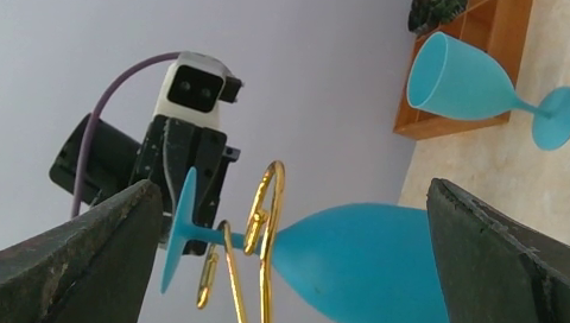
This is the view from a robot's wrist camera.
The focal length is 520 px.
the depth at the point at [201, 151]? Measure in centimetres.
41.0 centimetres.
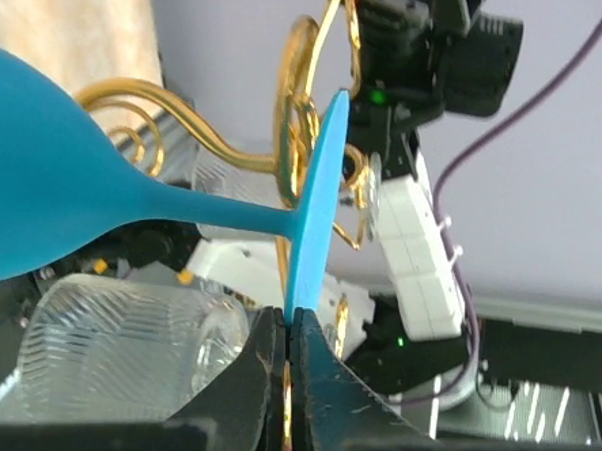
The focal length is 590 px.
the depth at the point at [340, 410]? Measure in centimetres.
8.0 centimetres.
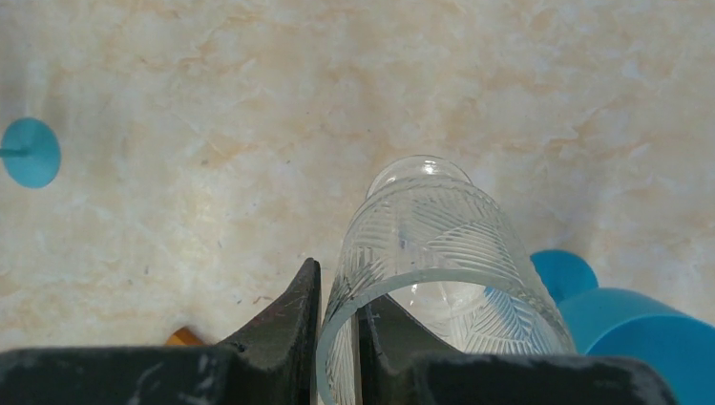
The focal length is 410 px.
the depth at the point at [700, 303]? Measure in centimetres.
34.7 centimetres.
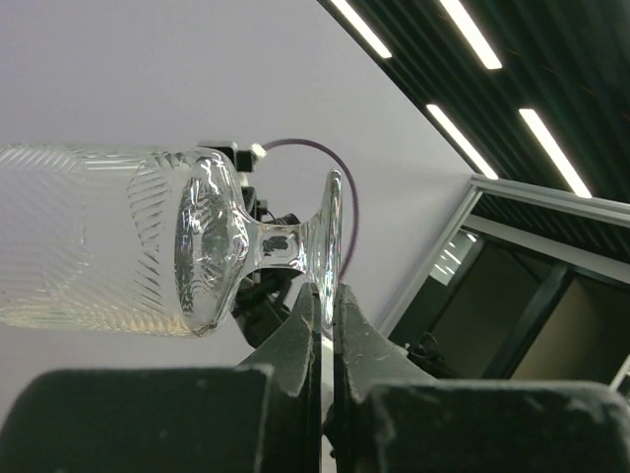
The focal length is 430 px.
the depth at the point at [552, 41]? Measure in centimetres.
198.6 centimetres.
